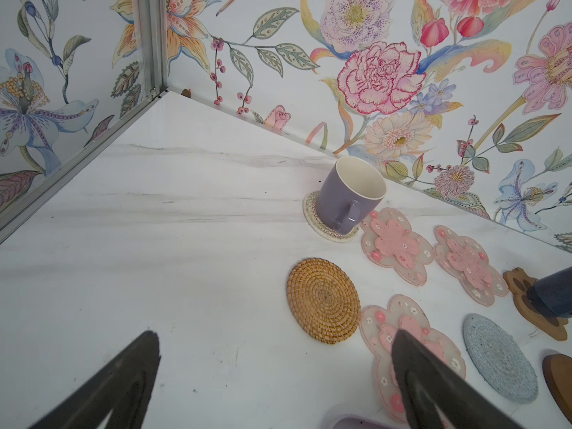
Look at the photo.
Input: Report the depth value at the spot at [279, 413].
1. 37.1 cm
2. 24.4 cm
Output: 2. 24.4 cm
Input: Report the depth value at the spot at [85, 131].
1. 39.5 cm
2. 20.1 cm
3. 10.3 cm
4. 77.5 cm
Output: 1. 39.5 cm
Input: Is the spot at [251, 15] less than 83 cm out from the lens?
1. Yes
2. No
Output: 1. Yes
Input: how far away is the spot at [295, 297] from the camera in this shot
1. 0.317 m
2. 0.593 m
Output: 1. 0.317 m
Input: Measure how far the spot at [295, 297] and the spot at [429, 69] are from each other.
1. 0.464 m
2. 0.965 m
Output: 1. 0.464 m
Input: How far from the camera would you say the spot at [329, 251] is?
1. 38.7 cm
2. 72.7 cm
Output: 1. 38.7 cm
